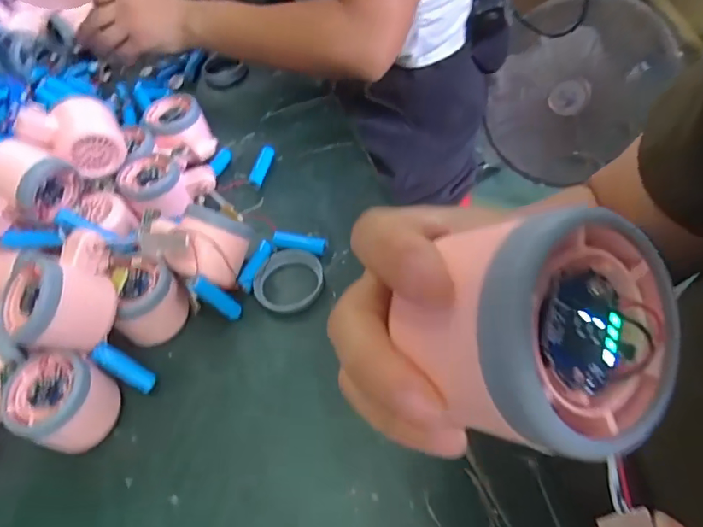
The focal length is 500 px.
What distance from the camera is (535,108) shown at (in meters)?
1.378

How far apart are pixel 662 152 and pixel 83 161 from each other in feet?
1.442

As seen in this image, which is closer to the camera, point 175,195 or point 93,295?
point 93,295

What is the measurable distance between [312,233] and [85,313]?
194mm

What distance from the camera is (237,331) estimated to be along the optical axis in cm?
40.7

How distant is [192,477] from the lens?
33.3 cm

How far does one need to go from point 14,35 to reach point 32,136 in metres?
0.380

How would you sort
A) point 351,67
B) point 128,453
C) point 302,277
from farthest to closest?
point 351,67 → point 302,277 → point 128,453

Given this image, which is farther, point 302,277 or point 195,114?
point 195,114

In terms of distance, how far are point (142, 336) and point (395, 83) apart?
482mm

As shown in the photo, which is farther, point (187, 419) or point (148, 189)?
point (148, 189)

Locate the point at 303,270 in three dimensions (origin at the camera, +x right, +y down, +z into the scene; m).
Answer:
(-0.042, 0.006, 0.435)

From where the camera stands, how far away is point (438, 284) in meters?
0.119

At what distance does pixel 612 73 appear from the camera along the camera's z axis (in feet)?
5.058

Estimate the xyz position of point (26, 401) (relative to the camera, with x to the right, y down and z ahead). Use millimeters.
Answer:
(-217, 92, 331)

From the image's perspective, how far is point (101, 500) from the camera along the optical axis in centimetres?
33.4

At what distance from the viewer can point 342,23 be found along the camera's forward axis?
49.8 cm

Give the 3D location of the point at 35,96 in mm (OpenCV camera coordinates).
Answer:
(-387, -205, 615)

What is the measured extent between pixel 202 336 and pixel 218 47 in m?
0.351

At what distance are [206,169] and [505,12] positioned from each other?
0.490m

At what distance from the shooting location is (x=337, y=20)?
49.6cm

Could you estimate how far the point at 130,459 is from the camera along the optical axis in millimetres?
347

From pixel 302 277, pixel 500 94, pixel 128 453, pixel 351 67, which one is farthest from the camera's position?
pixel 500 94
